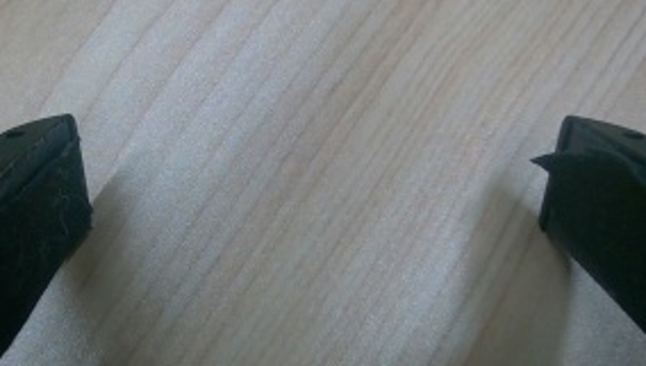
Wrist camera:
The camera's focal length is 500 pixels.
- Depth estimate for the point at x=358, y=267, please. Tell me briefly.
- 96 mm from the camera.
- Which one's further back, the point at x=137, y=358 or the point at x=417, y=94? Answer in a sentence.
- I think the point at x=417, y=94.
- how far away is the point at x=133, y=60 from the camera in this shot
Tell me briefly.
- 106 mm from the camera.
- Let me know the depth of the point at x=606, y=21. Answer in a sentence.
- I'd estimate 120 mm.
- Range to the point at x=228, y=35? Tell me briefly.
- About 110 mm from the camera.
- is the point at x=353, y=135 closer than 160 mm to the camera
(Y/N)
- Y
